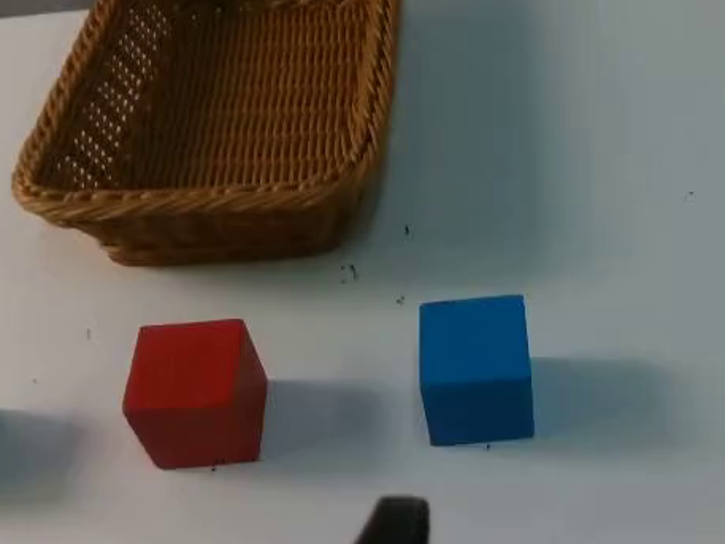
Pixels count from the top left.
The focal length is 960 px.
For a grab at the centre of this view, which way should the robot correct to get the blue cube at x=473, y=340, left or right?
right
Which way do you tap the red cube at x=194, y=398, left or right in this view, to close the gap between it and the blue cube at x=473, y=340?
right
